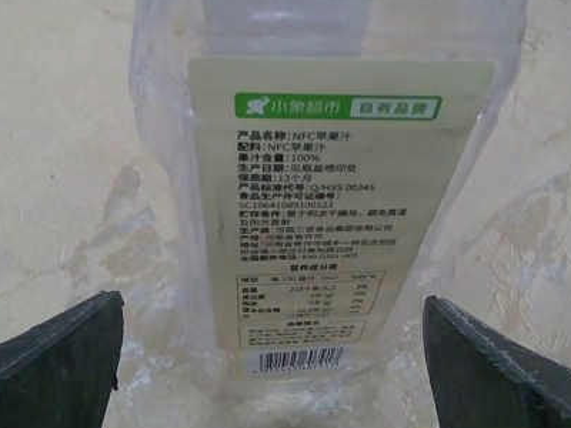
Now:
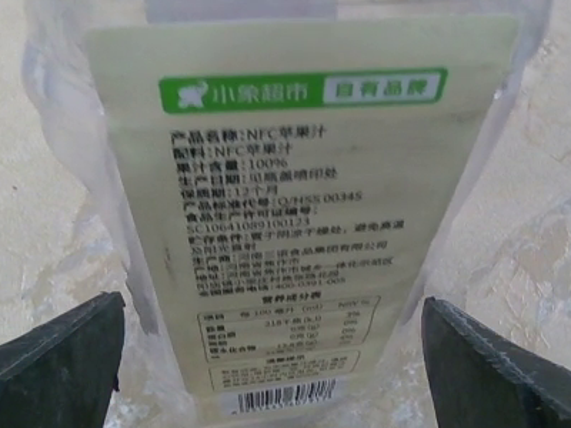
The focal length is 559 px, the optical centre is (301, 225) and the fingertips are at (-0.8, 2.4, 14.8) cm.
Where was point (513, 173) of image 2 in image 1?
[500, 156]
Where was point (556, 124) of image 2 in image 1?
[540, 113]
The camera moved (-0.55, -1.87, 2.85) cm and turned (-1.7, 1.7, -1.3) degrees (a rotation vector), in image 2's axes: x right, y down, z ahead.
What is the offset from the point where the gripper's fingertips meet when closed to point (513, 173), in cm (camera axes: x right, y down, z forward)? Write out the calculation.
Match in image 1: (500, 156)
Lens distortion: small
Without the rotation = (500, 156) rotated by (1.7, -1.7, 1.3) degrees = (484, 144)
Disparity in x = 484 - 513 = -29 px
Pixels from centre = 484 - 301 = 183 px
Depth = (focal length * move right - pixels from centre * move ahead) / disparity = (559 * (-0.55) - 183 * 2.85) / (-29) = (-307.45 - 521.55) / (-29) = -829 / (-29) = 28.6 cm
Right of the camera = (x - centre x) * depth / focal length = (513 - 301) * 28.6 / 559 = 10.8 cm
Down from the camera = (y - centre y) * depth / focal length = (173 - 225) * 28.6 / 559 = -2.7 cm
From the fingertips = (right, down, depth) - fingertips = (10.8, -2.7, 28.6) - (-0.8, 2.4, 14.8) = (11.6, -5.1, 13.8) cm
Would closing now pinch that exact spot? no
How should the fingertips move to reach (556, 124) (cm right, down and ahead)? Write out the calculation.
Match in image 1: (540, 113)
Lens distortion: small
Without the rotation = (540, 113) rotated by (1.7, -1.7, 1.3) degrees = (525, 102)
Disparity in x = 525 - 556 = -31 px
Pixels from centre = 525 - 301 = 224 px
Depth = (focal length * move right - pixels from centre * move ahead) / disparity = (559 * (-0.55) - 224 * 2.85) / (-31) = (-307.45 - 638.4) / (-31) = -945.85 / (-31) = 30.5 cm
Right of the camera = (x - centre x) * depth / focal length = (556 - 301) * 30.5 / 559 = 13.9 cm
Down from the camera = (y - centre y) * depth / focal length = (124 - 225) * 30.5 / 559 = -5.5 cm
From the fingertips = (right, down, depth) - fingertips = (13.9, -5.5, 30.5) - (-0.8, 2.4, 14.8) = (14.7, -7.9, 15.7) cm
Would closing now pinch that exact spot? no
